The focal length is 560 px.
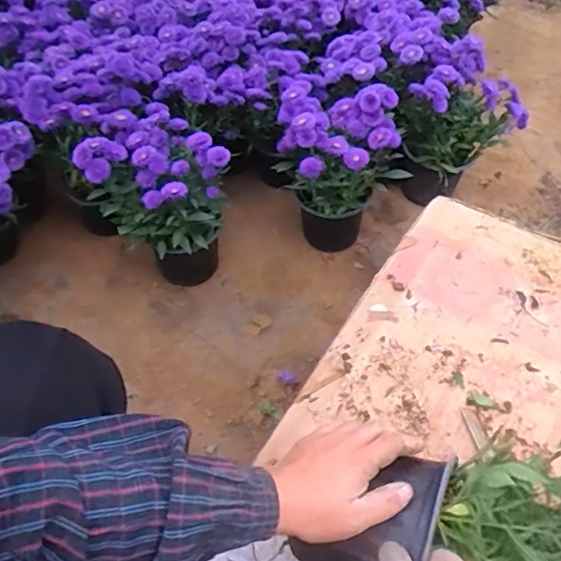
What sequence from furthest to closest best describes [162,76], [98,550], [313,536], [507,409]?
[162,76] > [507,409] > [313,536] > [98,550]

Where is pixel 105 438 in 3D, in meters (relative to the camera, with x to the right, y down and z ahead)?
(-0.142, 0.128, 0.449)

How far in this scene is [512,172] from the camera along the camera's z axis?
1.360 meters

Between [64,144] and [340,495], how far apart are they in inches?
33.16

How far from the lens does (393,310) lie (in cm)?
79.0

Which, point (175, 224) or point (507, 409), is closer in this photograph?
point (507, 409)

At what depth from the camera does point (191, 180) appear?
3.219ft

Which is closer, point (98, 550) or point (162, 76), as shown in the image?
point (98, 550)

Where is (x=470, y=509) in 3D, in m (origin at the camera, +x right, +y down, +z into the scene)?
(0.160, 0.193, 0.465)

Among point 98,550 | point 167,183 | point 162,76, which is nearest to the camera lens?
point 98,550

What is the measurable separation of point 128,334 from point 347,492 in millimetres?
679

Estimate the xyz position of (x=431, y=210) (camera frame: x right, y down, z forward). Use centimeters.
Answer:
(24.8, -11.5, 91.6)

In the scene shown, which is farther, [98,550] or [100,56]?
[100,56]

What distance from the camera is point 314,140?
38.88 inches

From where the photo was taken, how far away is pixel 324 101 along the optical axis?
1140 millimetres

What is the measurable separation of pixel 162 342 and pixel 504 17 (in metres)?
1.632

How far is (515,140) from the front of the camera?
1447 millimetres

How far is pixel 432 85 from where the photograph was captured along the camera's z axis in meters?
1.042

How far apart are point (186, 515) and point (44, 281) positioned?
0.851m

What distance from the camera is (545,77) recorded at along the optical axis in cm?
166.0

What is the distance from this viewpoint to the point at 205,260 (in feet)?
3.724

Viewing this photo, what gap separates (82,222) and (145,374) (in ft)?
1.434

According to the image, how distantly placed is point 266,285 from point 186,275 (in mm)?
163
